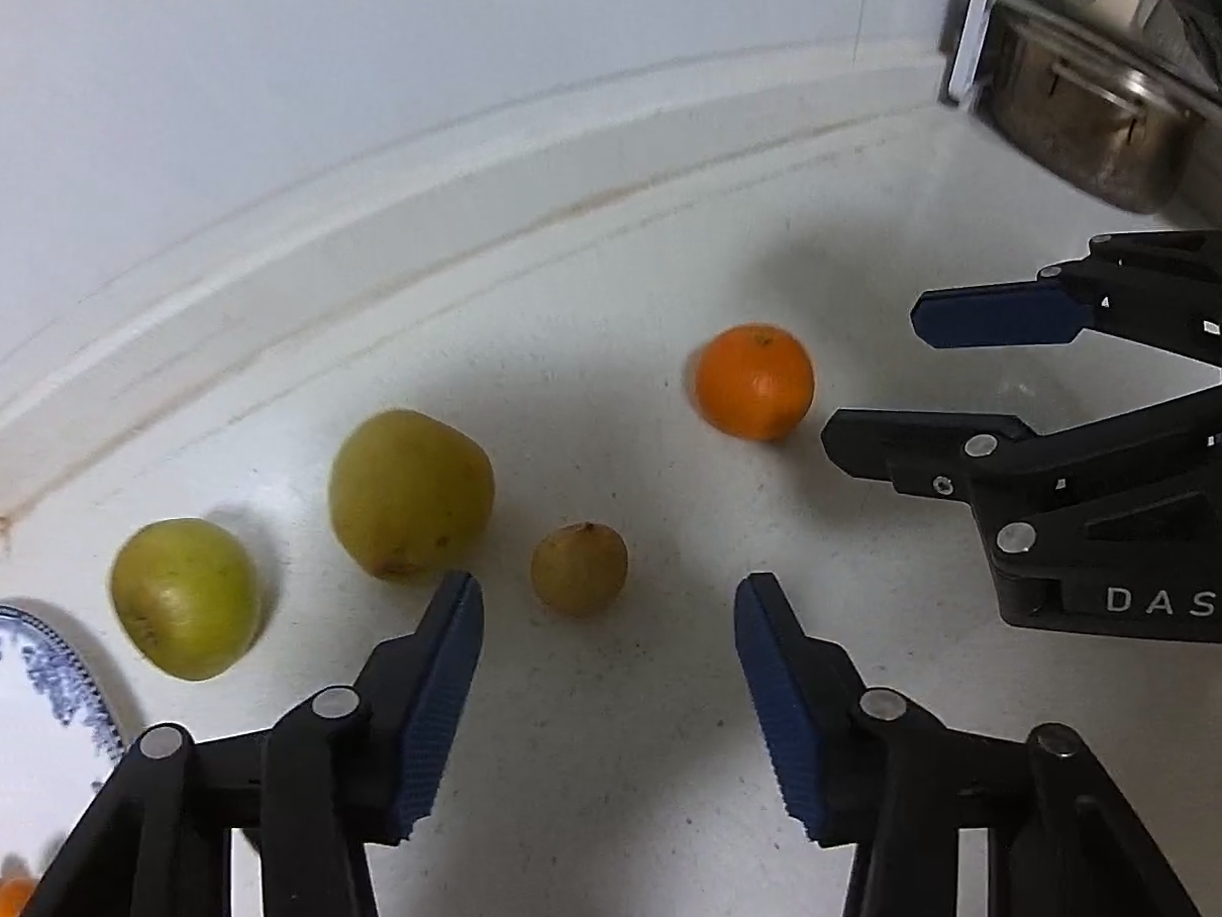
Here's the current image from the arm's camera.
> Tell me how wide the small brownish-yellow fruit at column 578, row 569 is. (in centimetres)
Just about 2.6 centimetres.
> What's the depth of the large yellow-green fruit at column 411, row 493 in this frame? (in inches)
Approximately 6.0 inches.
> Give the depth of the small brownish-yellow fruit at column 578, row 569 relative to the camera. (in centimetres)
Somewhere near 15.9 centimetres.
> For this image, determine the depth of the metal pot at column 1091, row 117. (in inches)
The camera is 12.0 inches from the metal pot at column 1091, row 117.
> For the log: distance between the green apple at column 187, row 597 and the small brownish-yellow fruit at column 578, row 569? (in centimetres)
Straight line: 10.7 centimetres.
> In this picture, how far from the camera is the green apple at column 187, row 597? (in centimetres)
That's 13.3 centimetres.
